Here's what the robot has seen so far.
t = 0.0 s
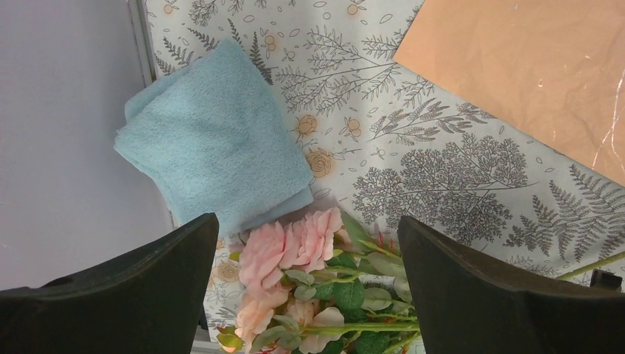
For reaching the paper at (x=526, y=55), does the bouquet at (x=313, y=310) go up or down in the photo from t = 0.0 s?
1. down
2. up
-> 2.
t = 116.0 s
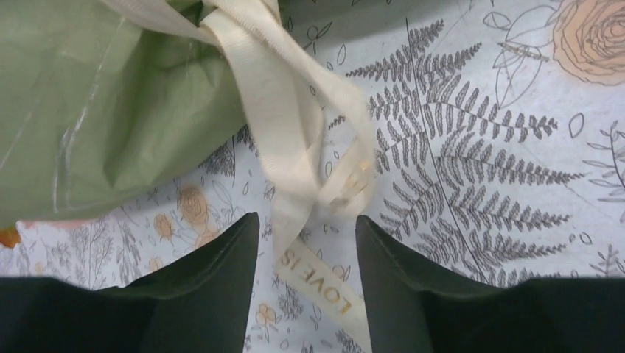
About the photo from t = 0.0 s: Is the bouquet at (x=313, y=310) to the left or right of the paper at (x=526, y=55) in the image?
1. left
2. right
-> 1.
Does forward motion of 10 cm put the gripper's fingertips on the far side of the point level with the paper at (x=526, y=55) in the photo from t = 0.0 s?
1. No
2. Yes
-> 1.
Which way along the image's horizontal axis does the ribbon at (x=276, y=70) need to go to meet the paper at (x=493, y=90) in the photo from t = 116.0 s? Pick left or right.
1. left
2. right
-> 2.
